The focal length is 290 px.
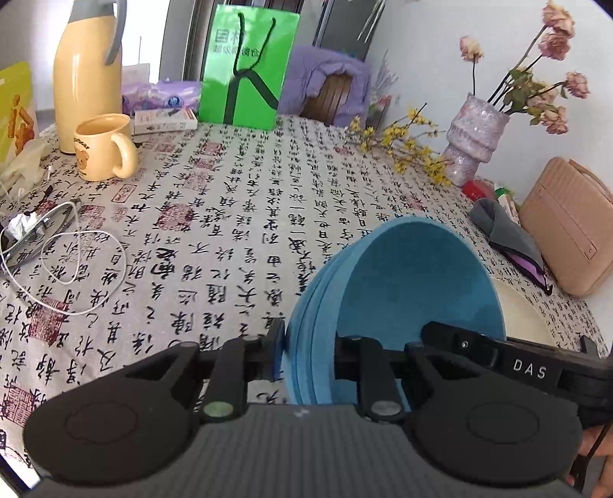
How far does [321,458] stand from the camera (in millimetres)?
44

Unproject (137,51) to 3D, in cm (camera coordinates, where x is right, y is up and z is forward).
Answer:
(-151.7, 186.6, 179.4)

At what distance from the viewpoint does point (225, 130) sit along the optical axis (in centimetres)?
52.9

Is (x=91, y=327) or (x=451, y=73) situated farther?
(x=451, y=73)

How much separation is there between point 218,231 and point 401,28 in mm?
2399

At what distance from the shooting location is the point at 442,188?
59.8 centimetres

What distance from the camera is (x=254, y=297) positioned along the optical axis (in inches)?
10.58

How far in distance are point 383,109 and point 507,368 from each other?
7.068ft

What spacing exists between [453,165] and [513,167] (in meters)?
0.419

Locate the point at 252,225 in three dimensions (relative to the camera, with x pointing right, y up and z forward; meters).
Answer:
(-0.061, 0.037, 0.342)

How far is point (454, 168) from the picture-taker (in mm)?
625

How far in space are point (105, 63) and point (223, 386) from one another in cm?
49.8

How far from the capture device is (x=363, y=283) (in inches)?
7.27

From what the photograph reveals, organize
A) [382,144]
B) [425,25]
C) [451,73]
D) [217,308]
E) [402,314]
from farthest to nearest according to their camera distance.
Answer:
1. [425,25]
2. [451,73]
3. [382,144]
4. [217,308]
5. [402,314]

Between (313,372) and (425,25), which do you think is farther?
(425,25)

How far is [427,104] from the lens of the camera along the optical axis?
138.4cm

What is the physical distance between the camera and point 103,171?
32.0 cm

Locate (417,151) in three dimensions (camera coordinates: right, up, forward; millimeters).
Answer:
(259, 234, 583)

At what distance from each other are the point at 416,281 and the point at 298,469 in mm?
169

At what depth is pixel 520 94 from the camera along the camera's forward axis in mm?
429

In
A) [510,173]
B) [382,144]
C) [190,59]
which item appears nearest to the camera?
[382,144]

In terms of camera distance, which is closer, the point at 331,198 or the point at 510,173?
the point at 331,198

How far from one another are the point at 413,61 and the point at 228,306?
6.696 feet
